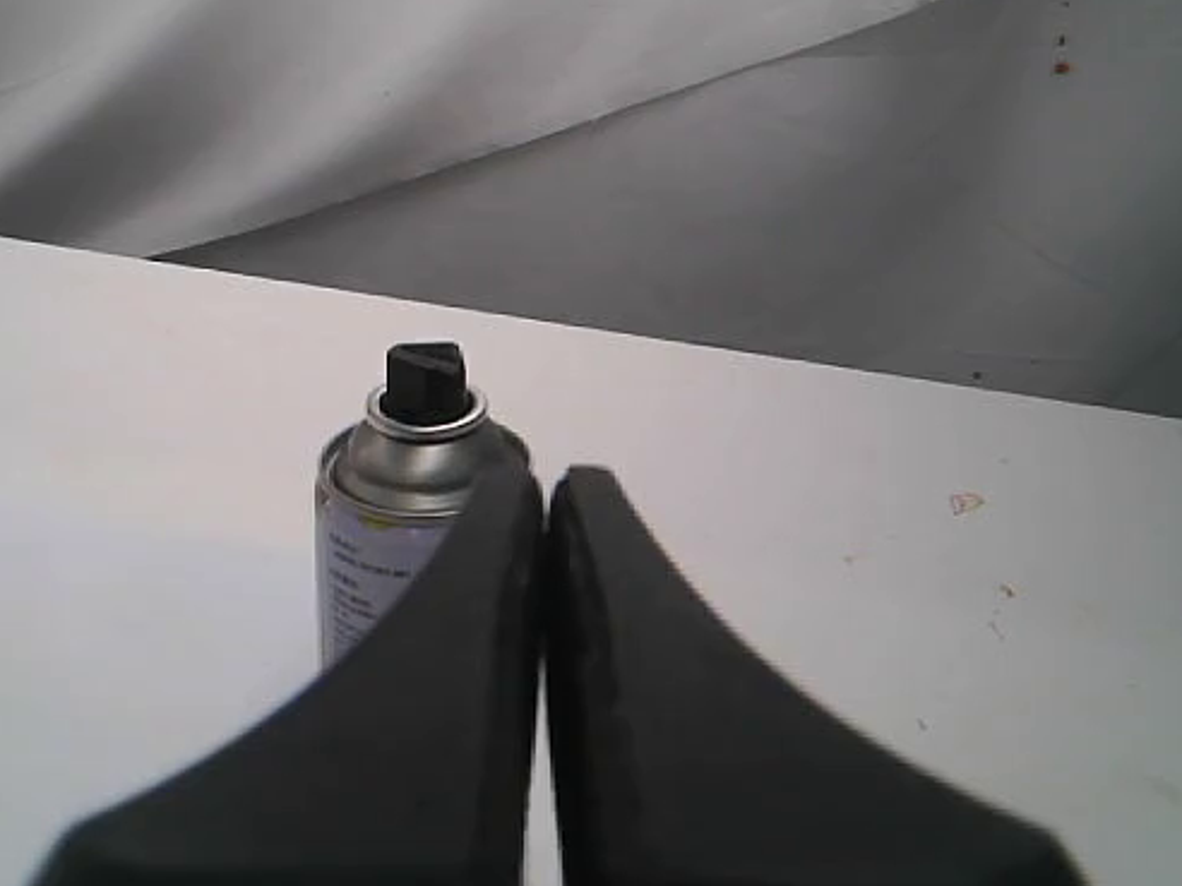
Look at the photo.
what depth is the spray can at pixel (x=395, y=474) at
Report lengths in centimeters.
29 cm.
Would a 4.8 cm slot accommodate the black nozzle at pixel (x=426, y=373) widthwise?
Yes.
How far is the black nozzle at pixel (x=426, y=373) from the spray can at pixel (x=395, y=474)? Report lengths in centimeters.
3 cm.
